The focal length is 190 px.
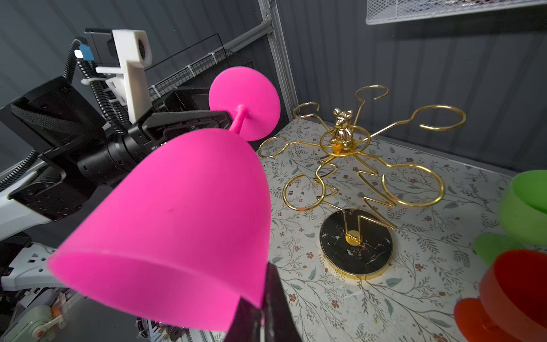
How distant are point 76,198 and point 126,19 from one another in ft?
1.606

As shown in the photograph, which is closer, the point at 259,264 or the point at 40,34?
the point at 259,264

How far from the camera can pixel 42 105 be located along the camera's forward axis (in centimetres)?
19.1

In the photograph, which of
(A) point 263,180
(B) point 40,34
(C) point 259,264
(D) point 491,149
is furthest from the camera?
(D) point 491,149

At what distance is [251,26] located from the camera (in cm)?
70.8

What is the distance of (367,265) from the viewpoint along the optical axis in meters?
0.398

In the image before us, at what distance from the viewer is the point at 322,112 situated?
2.773 ft

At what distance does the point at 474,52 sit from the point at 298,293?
60.7 centimetres

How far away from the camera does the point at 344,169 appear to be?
2.012 feet

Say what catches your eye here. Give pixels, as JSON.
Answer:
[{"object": "gold wire wine glass rack", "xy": [343, 139]}]

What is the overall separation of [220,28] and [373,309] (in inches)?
32.53

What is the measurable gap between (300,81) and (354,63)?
0.859 ft

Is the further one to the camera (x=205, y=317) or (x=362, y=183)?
(x=362, y=183)

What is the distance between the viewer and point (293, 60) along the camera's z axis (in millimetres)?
797

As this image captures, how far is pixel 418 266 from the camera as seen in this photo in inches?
15.16

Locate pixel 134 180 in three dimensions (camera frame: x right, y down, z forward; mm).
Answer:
(-51, 5, 75)

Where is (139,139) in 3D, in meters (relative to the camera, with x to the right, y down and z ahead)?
(-0.127, -0.026, 0.197)

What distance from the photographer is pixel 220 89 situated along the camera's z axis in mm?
195
